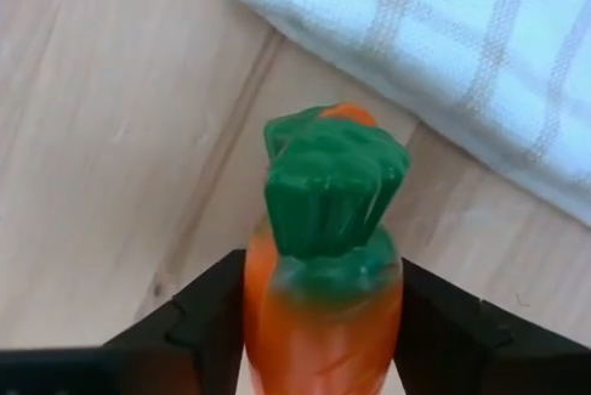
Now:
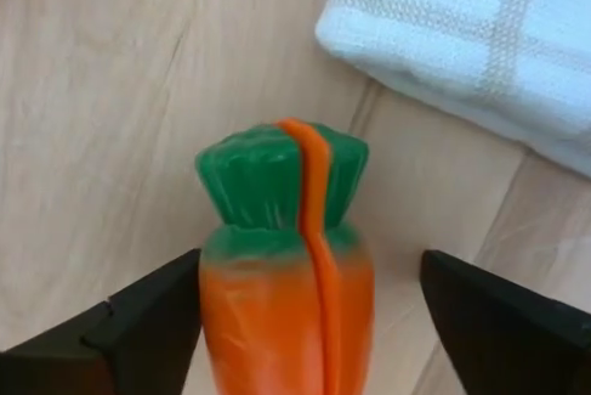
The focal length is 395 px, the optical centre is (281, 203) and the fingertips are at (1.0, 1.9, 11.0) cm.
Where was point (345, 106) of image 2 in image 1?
[246, 51]
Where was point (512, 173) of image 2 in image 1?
[406, 138]
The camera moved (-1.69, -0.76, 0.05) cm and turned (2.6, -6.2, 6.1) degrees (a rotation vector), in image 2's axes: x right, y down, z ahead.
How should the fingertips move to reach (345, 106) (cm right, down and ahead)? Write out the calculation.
Match in image 1: (246, 51)
Lens distortion: small
Without the rotation = (246, 51) rotated by (-2.6, 6.2, -6.1) degrees = (274, 74)
Parallax in x = 274 − 345 = -71 px
Pixels from centre = 274 − 281 = -7 px
Depth = (focal length × move right − pixels from centre × move ahead) / parallax = (395 × (-1.69) − (-7) × 0.05) / (-71) = (-667.55 − (-0.35)) / (-71) = -667.2 / (-71) = 9.4 cm
Right of the camera = (x − centre x) × depth / focal length = (345 − 281) × 9.4 / 395 = 1.5 cm
Down from the camera = (y − centre y) × depth / focal length = (106 − 203) × 9.4 / 395 = -2.3 cm
From the fingertips = (right, down, depth) − fingertips = (1.5, -2.3, 9.4) − (1.0, 1.9, 11.0) = (0.5, -4.2, -1.6) cm
Between the fingers? no
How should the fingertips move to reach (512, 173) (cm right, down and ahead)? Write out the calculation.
Match in image 1: (406, 138)
Lens distortion: small
Without the rotation = (406, 138) rotated by (-2.6, 6.2, -6.1) degrees = (447, 138)
Parallax in x = 447 − 512 = -65 px
Pixels from centre = 447 − 281 = 166 px
Depth = (focal length × move right − pixels from centre × move ahead) / parallax = (395 × (-1.69) − 166 × 0.05) / (-65) = (-667.55 − 8.3) / (-65) = -675.85 / (-65) = 10.4 cm
Right of the camera = (x − centre x) × depth / focal length = (512 − 281) × 10.4 / 395 = 6.1 cm
Down from the camera = (y − centre y) × depth / focal length = (173 − 203) × 10.4 / 395 = -0.8 cm
From the fingertips = (right, down, depth) − fingertips = (6.1, -0.8, 10.4) − (1.0, 1.9, 11.0) = (5.1, -2.7, -0.6) cm
Between the fingers? no
